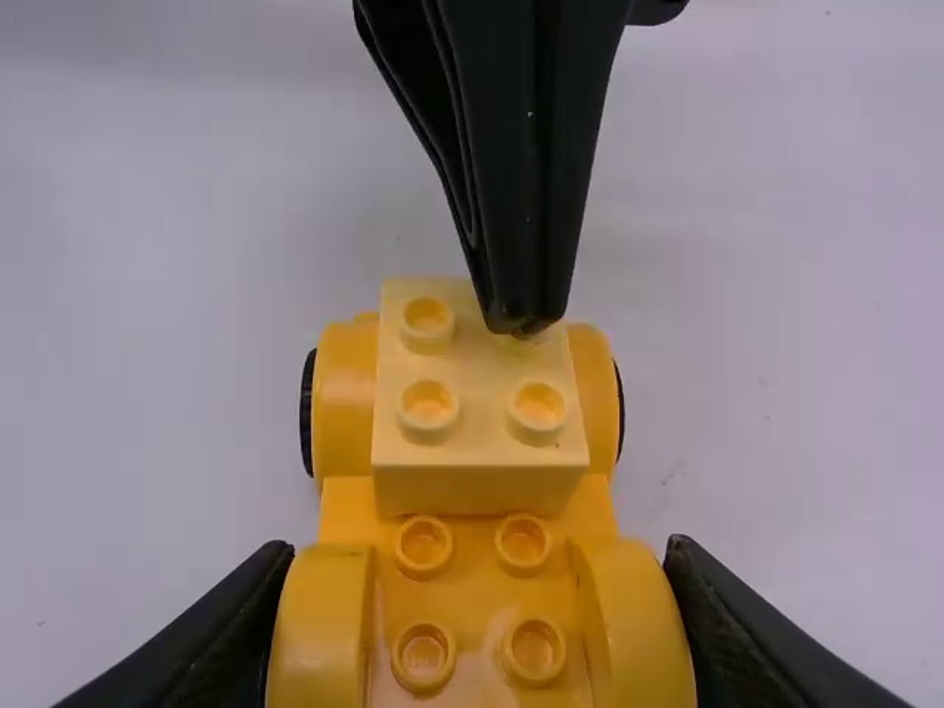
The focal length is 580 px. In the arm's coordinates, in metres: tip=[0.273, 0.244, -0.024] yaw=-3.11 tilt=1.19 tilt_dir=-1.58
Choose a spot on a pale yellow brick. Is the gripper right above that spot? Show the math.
Pale yellow brick: pixel (480, 486)
Spot straight below the gripper: (478, 572)
Offset right in the image: about -0.001 m
Offset up in the image: about 0.008 m
Image right, in the arm's axes = (cos(yaw), sin(yaw)) = (cos(-3.11), sin(-3.11)) = (-1.000, -0.032)
Image up, in the arm's axes = (-sin(yaw), cos(yaw)) = (0.032, -1.000)
Move = offset right * image right + offset up * image up = -0.001 * (-1.000, -0.032) + 0.008 * (0.032, -1.000) = (0.001, -0.008) m
New position = tip + move = (0.273, 0.244) + (0.001, -0.008) = (0.274, 0.236) m
Distance to move = sqrt(0.001^2 + (-0.008)^2) = 0.008 m
Lined up (within 0.02 m)? 0.008 < 0.02, so yes
